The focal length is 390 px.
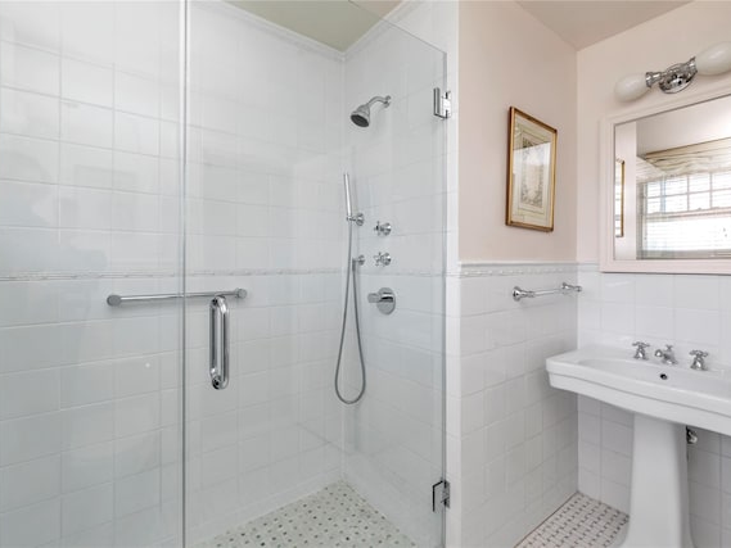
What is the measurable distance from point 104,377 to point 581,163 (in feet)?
7.54

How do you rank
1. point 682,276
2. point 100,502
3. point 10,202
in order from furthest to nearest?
point 682,276
point 100,502
point 10,202

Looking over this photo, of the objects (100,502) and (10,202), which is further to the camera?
(100,502)

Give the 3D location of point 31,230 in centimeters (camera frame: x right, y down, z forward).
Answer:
(-99, -13, 119)

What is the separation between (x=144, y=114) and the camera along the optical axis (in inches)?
55.1

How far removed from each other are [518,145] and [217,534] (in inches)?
74.5

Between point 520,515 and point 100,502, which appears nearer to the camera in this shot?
point 100,502

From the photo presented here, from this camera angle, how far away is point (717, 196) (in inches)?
61.3

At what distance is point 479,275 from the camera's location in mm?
1507

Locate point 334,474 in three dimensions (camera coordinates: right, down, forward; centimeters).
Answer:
(-13, 83, 160)

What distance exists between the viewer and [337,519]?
5.06 ft

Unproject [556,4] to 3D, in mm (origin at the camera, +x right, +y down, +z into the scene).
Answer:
(840, -1182, 1662)

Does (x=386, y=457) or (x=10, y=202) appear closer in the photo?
(x=10, y=202)

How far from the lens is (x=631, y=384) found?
1.34 meters

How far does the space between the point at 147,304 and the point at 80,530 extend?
0.77 m

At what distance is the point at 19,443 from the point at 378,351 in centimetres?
118

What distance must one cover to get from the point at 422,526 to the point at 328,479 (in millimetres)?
417

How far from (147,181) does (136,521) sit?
1.20 m

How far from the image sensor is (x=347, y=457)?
5.30ft

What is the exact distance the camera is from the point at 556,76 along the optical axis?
6.12 feet

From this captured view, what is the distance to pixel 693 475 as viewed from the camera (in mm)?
1634

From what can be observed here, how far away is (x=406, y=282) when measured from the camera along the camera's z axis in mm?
1554

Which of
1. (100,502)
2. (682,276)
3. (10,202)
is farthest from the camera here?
(682,276)
